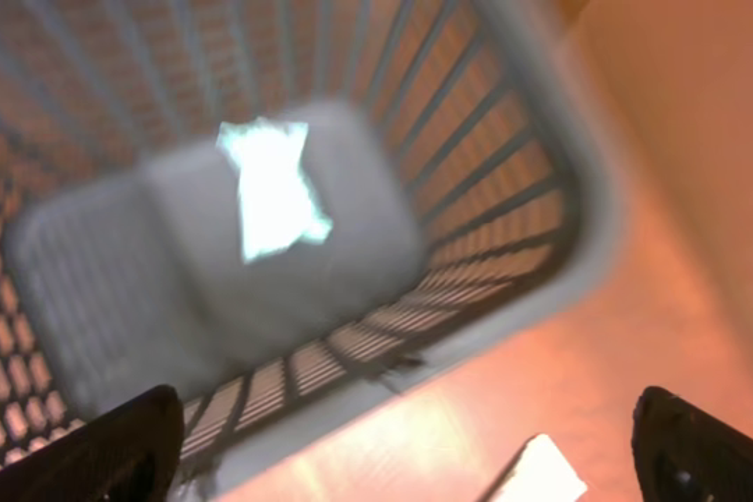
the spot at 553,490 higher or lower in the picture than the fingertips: lower
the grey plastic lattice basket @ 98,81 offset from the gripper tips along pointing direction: 274 mm
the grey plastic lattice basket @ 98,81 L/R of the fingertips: left
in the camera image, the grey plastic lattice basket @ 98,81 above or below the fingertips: above
